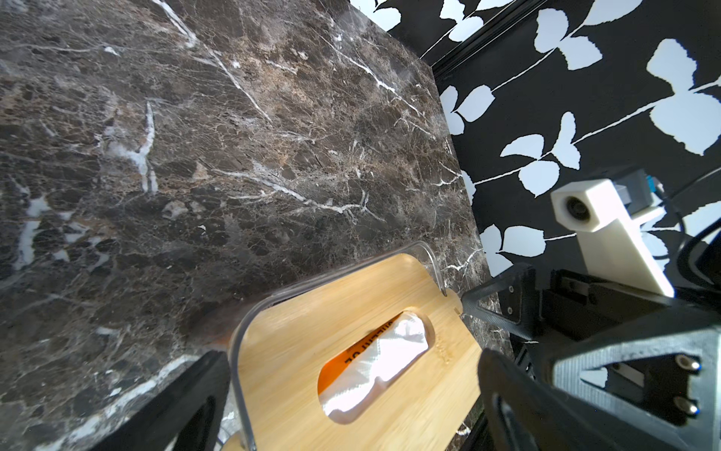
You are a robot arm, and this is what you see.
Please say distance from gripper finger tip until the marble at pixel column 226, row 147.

0.214 metres.

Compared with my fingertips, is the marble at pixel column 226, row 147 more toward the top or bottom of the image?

Top.

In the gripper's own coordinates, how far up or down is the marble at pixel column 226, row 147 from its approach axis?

Up: 0.037 metres.

